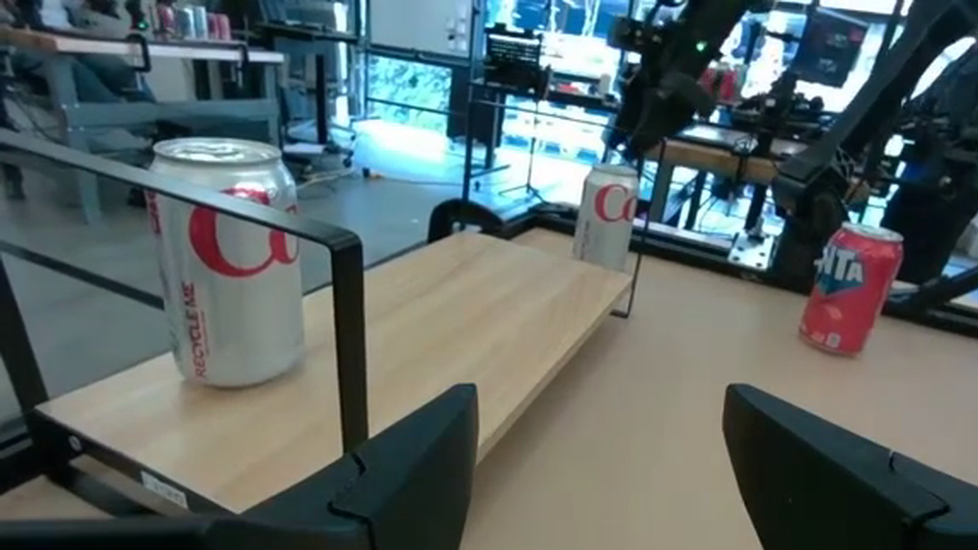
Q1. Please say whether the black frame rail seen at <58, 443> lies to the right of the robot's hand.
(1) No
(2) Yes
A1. (1) No

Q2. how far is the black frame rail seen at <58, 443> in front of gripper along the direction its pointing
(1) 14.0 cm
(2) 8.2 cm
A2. (1) 14.0 cm

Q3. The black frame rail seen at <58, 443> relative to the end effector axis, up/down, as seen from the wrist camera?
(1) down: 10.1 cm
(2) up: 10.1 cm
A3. (1) down: 10.1 cm

